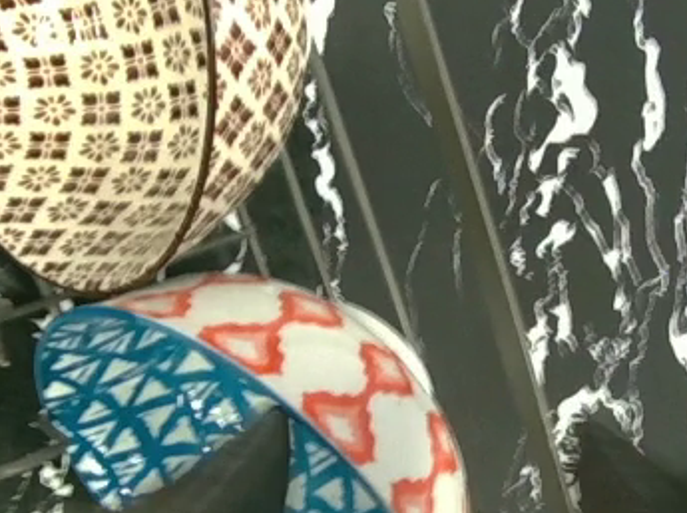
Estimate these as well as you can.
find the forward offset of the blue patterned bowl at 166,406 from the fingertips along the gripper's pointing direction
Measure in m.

Roughly 0.039 m

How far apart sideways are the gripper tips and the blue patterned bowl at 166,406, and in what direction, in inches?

Left 2.8 in

